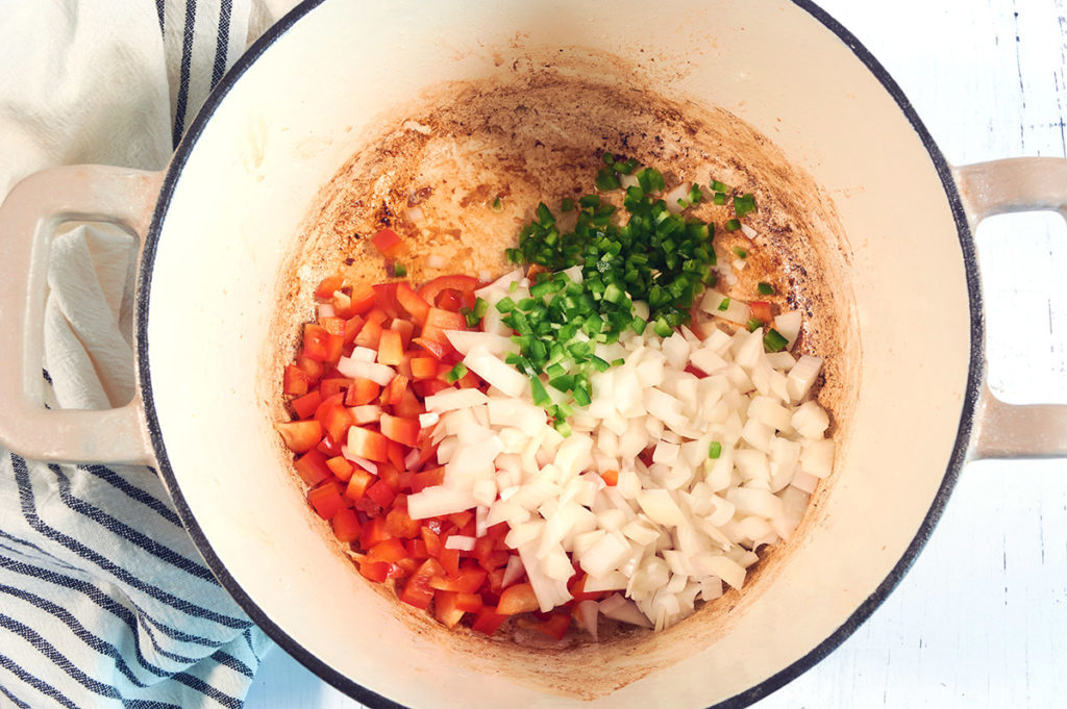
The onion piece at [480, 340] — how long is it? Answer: Around 0.026 m
